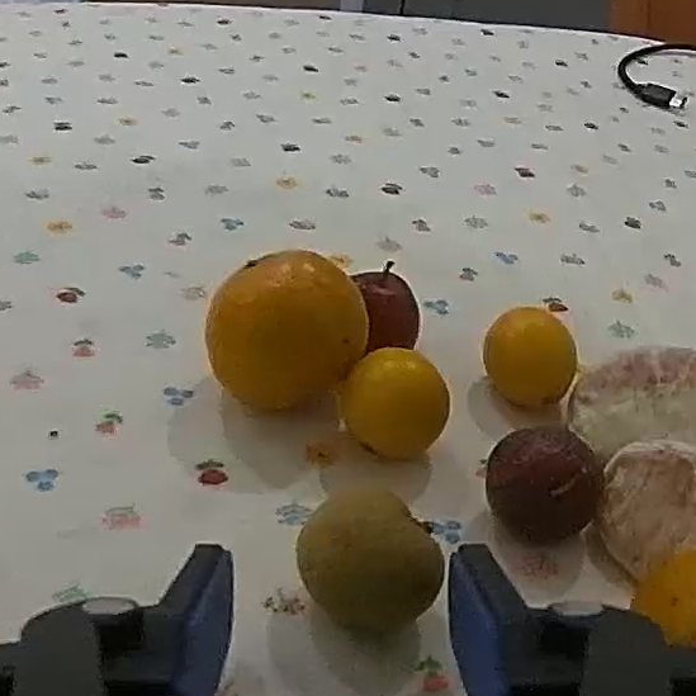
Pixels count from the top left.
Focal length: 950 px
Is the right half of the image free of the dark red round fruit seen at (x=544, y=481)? No
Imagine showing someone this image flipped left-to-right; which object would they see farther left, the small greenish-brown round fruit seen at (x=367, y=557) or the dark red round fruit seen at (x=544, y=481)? The dark red round fruit
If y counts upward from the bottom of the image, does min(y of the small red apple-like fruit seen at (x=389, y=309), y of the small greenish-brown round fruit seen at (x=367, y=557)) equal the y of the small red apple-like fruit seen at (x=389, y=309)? No
